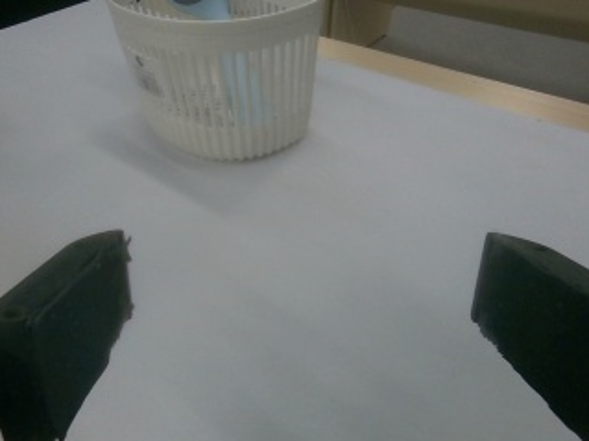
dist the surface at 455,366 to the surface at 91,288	17.1 cm
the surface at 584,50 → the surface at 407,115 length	226.6 cm
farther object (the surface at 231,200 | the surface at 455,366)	The surface at 231,200
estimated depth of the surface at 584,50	205.1 cm
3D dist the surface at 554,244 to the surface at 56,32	57.1 cm
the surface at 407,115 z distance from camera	34.7 cm
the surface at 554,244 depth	24.7 cm
